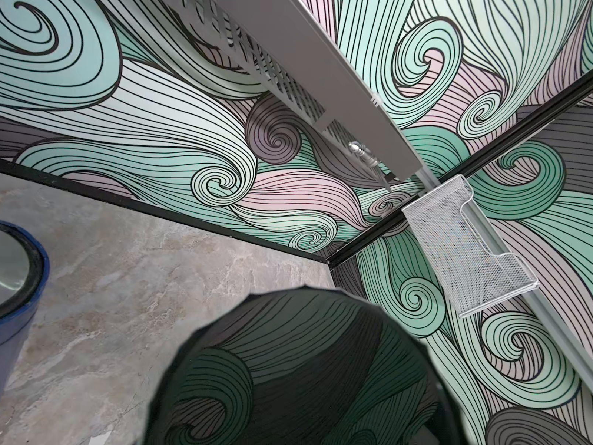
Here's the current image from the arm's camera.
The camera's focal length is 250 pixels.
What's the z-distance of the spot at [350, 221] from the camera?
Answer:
74.3 cm
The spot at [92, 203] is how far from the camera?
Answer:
41.2 cm
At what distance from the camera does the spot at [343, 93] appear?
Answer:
25.2 cm
